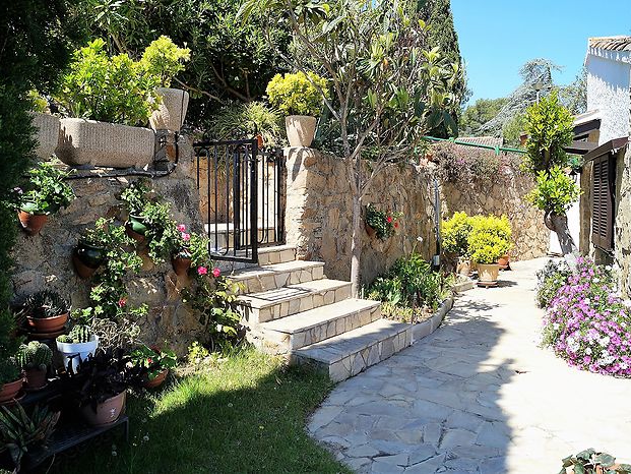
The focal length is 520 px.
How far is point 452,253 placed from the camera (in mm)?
10787

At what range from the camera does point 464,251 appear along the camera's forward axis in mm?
10824

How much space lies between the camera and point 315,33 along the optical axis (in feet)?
20.0

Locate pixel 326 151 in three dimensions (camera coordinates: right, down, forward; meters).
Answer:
(0.16, -1.24, 7.47)

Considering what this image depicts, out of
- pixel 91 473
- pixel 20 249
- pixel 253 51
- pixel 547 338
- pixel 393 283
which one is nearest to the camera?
pixel 91 473

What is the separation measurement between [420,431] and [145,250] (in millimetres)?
2593

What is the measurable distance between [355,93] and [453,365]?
3.43 m

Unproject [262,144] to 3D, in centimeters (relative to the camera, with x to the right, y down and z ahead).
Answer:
(-76, -133, 743)

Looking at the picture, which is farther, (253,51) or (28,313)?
(253,51)

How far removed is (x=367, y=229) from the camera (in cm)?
773

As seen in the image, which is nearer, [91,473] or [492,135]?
[91,473]

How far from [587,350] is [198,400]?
3.81 m

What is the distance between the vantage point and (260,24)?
28.0 feet

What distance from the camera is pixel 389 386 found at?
4.66 metres

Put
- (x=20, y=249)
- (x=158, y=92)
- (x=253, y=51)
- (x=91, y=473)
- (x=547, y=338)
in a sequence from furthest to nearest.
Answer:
(x=253, y=51)
(x=547, y=338)
(x=158, y=92)
(x=20, y=249)
(x=91, y=473)

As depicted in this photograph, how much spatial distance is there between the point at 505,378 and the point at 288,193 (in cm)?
334

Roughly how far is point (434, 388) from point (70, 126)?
145 inches

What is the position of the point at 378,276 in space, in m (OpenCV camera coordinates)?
(0.97, 0.60, 7.94)

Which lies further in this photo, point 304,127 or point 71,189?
point 304,127

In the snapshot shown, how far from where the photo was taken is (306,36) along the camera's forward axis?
5777 mm

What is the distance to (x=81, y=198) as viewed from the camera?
3849 millimetres

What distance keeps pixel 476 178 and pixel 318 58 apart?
25.3 feet

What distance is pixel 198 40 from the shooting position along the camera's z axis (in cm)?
819
